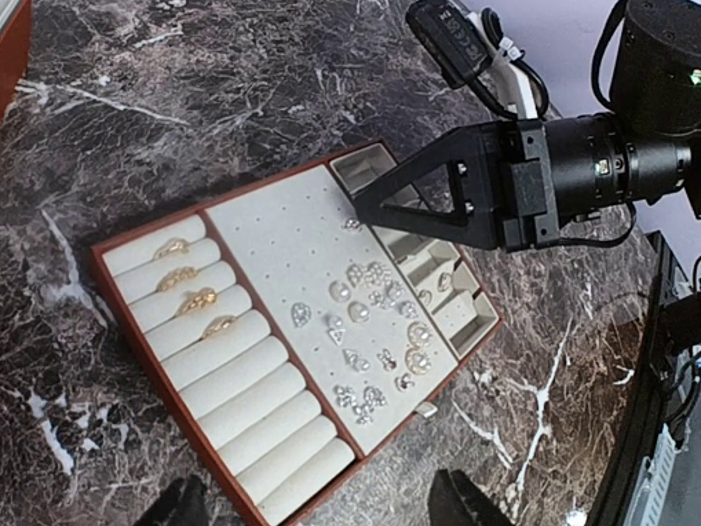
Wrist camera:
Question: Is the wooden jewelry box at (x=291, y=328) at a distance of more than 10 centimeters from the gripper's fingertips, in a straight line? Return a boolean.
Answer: true

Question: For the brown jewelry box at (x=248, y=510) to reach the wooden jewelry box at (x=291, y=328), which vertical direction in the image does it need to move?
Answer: up

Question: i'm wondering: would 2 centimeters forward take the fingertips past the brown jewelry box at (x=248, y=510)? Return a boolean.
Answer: false

